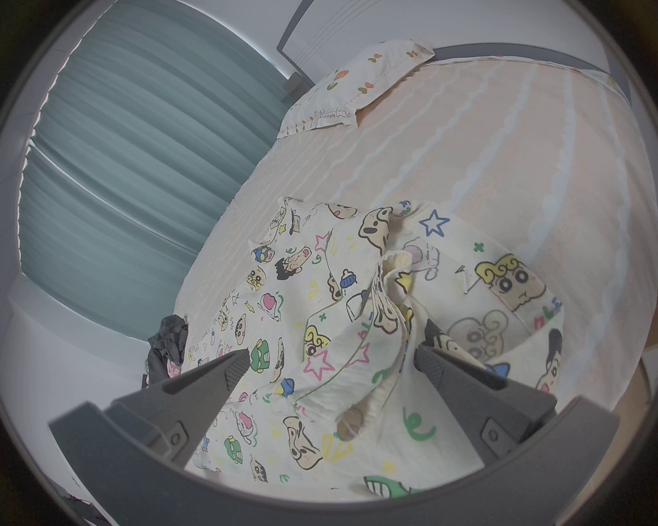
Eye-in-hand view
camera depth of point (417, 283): 0.12 m
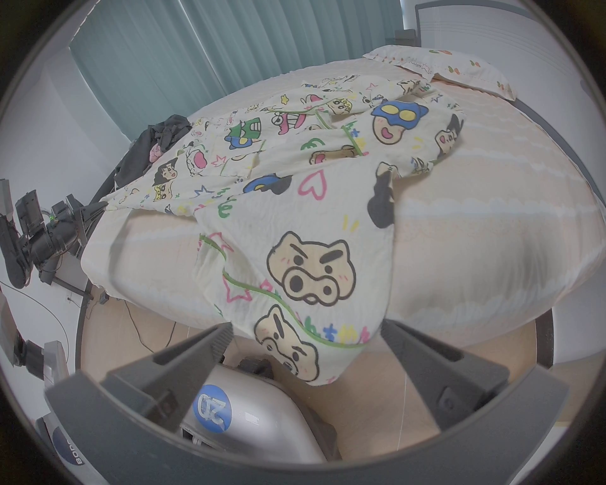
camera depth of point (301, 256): 0.10 m
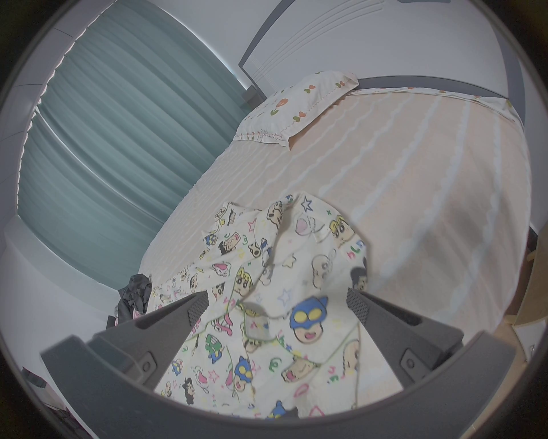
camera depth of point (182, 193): 1.41 m
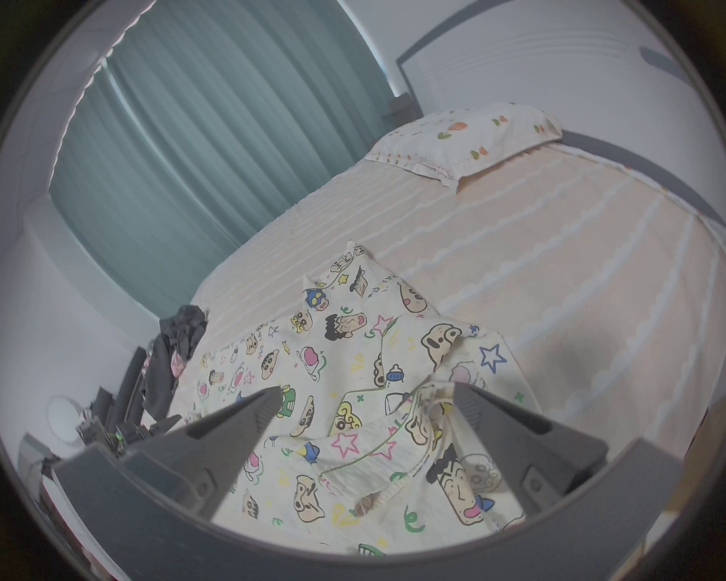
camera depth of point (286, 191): 1.32 m
